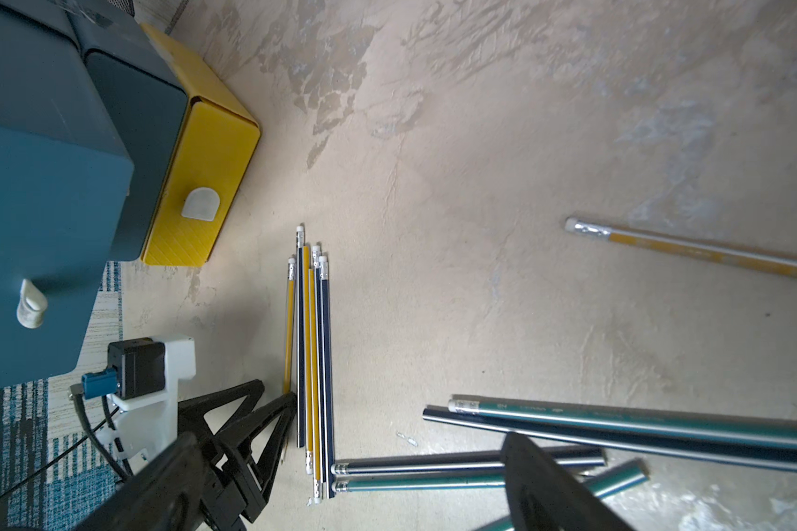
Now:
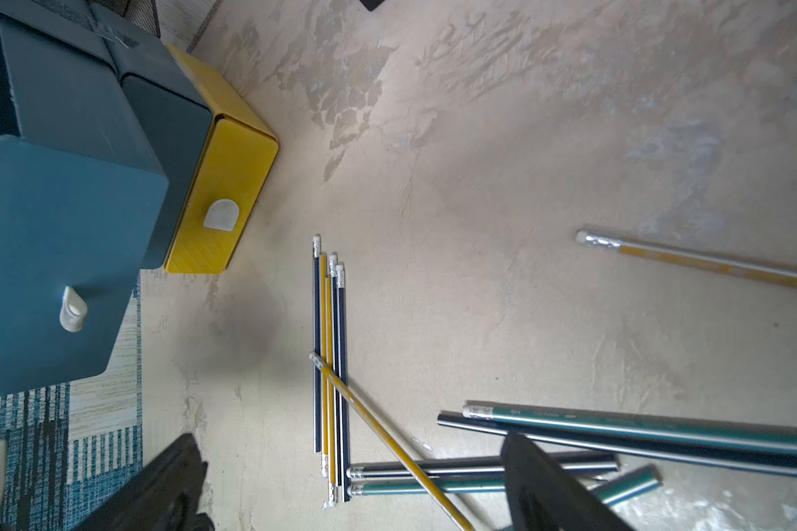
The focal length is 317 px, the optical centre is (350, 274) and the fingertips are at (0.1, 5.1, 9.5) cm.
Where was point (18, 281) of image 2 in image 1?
out of view
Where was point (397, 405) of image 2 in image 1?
[383, 399]
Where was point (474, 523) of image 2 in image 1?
[460, 519]
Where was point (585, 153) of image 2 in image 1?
[576, 137]
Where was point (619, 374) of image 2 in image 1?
[607, 366]
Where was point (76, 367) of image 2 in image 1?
[38, 366]
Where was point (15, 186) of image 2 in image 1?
out of view
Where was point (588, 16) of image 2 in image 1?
out of view
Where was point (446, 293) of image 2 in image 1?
[432, 285]
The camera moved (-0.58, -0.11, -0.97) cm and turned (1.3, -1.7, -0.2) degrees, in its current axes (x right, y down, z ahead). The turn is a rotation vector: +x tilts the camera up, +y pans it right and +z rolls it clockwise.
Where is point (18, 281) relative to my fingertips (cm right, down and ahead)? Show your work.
Match in image 1: out of view, so can't triangulate
Depth by eye ≈ 17.5 cm
Right of the camera = (x - centre x) · depth / focal length = (18 - 350) · 17.5 / 317 = -18.3 cm
Down from the camera = (y - centre y) · depth / focal length = (281 - 274) · 17.5 / 317 = 0.4 cm
Offset = (right, down, depth) - fingertips = (-18.3, 0.4, 17.5) - (0.1, 5.1, 9.5) = (-18.4, -4.7, 8.0) cm
Between the fingers? no
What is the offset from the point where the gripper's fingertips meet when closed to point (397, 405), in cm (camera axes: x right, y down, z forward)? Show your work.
Match in image 1: (383, 399)
Lens distortion: small
Without the rotation = (383, 399) rotated by (-1.3, 1.7, 0.2) degrees = (392, 408)
Disparity in x = 392 - 397 = -5 px, too small to triangulate
Depth by eye ≈ 24.5 cm
Right of the camera ≈ 3.7 cm
Down from the camera ≈ 9.5 cm
Offset = (right, down, depth) - fingertips = (3.7, 9.5, 24.5) - (0.1, 5.1, 9.5) = (3.6, 4.4, 15.0) cm
Between the fingers? no
